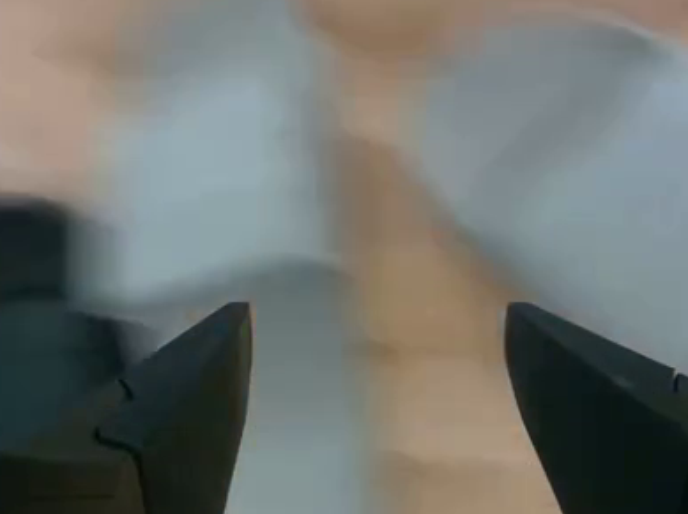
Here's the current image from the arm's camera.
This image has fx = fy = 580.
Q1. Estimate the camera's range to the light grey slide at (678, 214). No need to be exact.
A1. About 22 centimeters

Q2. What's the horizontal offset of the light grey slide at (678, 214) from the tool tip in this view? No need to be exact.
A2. 12 centimeters to the right

